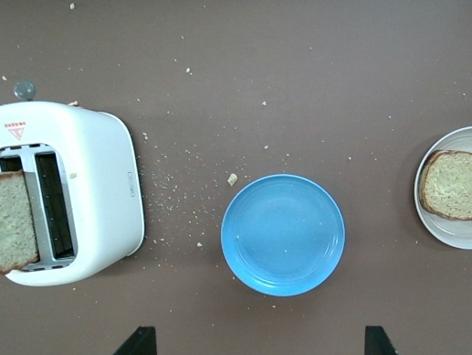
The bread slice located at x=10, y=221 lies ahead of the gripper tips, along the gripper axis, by 227 mm.
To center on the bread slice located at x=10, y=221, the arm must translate left.
